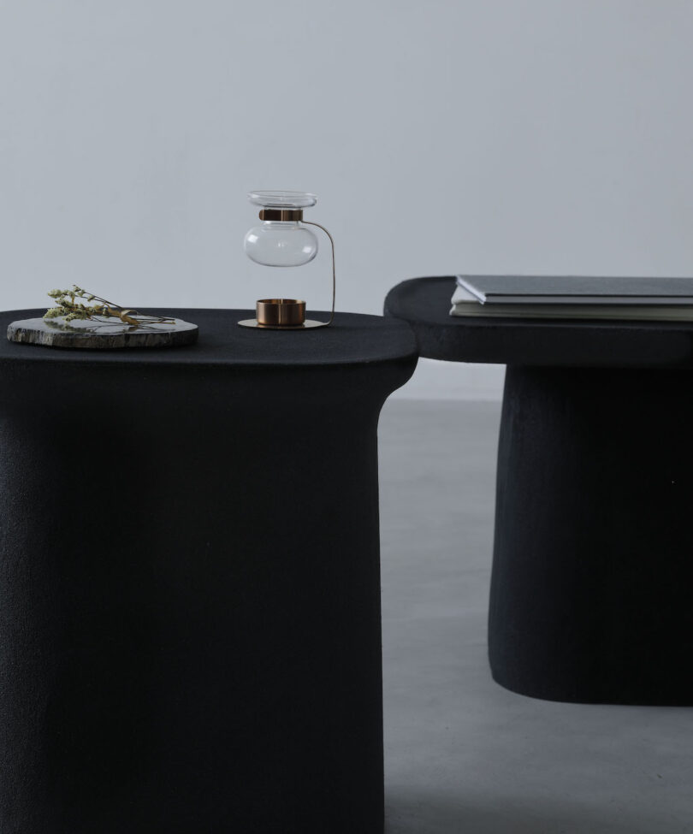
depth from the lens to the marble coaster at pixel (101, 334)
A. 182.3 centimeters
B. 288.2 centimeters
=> A.
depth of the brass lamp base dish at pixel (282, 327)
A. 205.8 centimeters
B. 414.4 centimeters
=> A.
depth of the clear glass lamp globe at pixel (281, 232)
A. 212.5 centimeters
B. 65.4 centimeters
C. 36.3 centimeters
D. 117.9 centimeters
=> A.
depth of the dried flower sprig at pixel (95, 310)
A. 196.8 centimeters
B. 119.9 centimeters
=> A.
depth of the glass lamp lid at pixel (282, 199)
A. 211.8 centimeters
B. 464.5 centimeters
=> A.
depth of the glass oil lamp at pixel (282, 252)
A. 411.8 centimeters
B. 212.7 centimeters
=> B.
